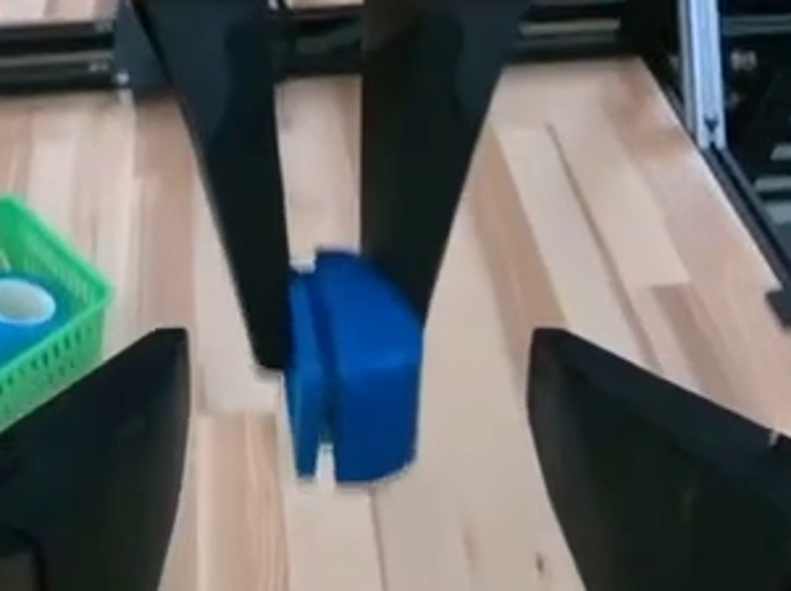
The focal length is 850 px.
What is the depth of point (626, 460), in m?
0.082
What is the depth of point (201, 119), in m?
0.116
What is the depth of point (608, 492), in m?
0.086
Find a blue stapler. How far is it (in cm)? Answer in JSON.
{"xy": [350, 366], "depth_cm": 10.1}
